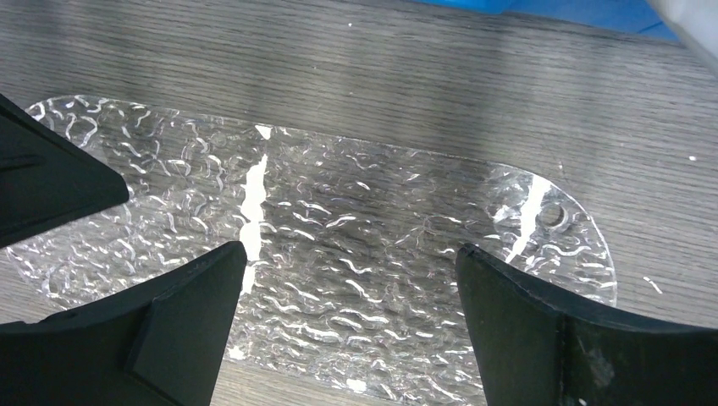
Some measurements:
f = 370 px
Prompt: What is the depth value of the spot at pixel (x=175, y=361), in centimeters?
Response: 9.4 centimeters

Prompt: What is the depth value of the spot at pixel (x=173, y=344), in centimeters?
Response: 9.2 centimeters

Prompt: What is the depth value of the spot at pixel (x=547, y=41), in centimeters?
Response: 13.3 centimeters

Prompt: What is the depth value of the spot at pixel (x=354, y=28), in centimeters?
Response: 14.3 centimeters

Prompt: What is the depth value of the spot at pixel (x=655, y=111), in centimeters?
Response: 13.2 centimeters

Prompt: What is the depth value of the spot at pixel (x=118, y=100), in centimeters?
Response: 16.6 centimeters

